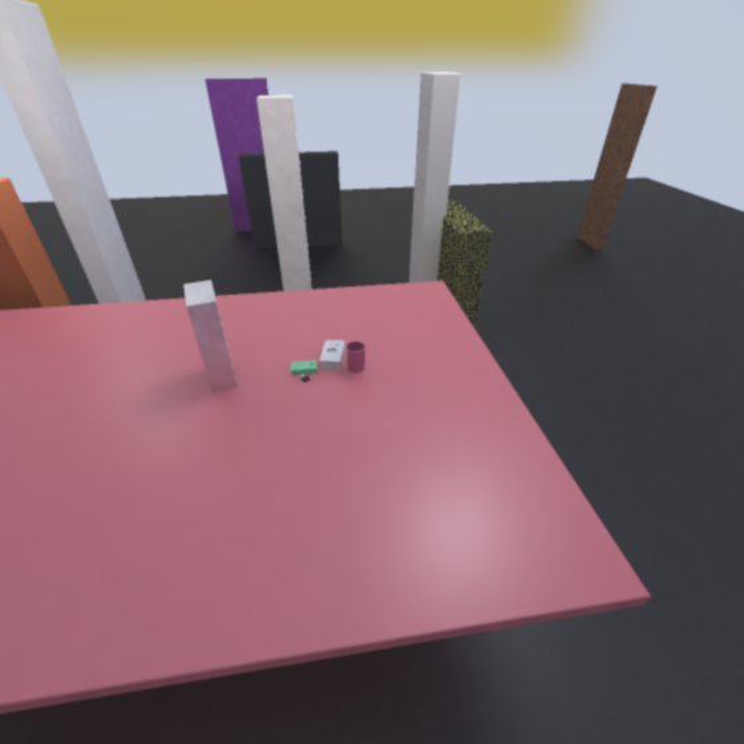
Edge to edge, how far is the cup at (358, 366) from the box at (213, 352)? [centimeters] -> 28.7 centimetres
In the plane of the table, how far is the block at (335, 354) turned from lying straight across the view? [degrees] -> 86°
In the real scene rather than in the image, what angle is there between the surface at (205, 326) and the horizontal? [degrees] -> 90°
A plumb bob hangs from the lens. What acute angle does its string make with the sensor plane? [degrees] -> 37°
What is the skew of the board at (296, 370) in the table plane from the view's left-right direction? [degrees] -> 8°
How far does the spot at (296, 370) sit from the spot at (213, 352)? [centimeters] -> 21.3 centimetres
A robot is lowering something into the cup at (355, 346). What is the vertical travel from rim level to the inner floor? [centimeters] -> 6.3 centimetres
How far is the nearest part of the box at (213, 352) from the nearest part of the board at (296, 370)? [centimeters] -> 14.0 centimetres
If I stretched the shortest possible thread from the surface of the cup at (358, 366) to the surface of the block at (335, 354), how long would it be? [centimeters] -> 1.6 centimetres
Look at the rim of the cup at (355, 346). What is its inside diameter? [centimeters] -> 4.7 centimetres
